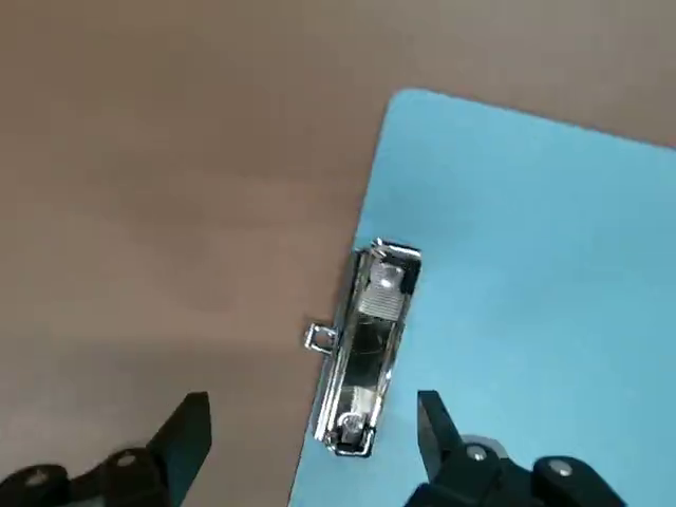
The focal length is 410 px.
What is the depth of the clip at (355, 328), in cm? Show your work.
Real size ≈ 9.5 cm
Edges: (324, 444), (379, 239)
Size in pixels = √((379 - 324)² + (444 - 239)²) = 212 px
Depth = focal length × real size / size in pixels = 410 × 9.5 / 212 = 18.4 cm
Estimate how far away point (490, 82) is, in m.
0.158
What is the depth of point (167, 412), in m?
0.188
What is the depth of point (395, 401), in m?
0.184
